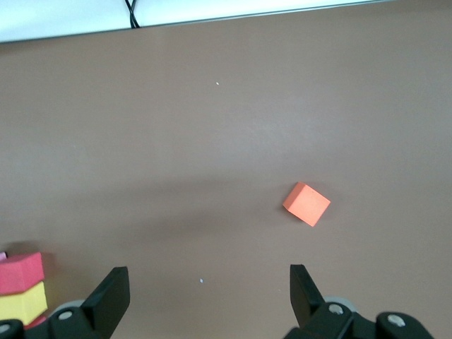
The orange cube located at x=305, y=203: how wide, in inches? 3.0 in
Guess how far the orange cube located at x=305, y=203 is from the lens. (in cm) 52.9 cm
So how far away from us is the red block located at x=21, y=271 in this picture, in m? 0.550 m
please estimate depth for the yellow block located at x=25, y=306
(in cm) 55.4 cm
